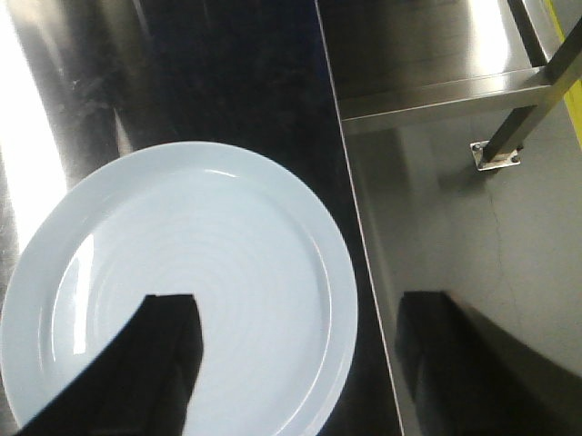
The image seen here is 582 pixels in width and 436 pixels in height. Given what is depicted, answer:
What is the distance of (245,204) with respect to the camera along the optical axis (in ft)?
0.856

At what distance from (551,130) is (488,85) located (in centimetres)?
48.2

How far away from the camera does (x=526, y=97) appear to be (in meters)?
0.779

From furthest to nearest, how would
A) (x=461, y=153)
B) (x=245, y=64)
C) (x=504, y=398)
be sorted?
(x=461, y=153)
(x=245, y=64)
(x=504, y=398)

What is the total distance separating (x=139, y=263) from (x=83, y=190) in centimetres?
5.3

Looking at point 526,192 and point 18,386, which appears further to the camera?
point 526,192

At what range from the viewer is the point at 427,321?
0.328ft

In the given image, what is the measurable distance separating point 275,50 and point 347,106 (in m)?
0.478

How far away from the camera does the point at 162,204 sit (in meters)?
0.267

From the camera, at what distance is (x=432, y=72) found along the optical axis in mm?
798

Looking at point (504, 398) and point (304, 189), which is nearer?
point (504, 398)

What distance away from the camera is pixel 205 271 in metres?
0.252

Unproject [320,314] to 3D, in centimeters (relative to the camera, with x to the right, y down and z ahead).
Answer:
(1.5, 5.8, 23.6)

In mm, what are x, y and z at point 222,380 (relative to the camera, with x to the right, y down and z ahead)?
(-35, 90, 232)

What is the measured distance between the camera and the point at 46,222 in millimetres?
252

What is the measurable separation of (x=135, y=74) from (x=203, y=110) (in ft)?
0.195

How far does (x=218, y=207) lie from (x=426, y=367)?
18.8cm

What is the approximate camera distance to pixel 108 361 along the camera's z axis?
83mm

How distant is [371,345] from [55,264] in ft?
0.582

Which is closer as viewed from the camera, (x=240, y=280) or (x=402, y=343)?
(x=402, y=343)

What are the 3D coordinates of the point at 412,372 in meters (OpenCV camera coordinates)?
(0.027, 0.038, 0.102)

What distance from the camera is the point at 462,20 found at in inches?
32.92

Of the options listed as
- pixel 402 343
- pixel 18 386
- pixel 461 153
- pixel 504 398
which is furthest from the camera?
pixel 461 153
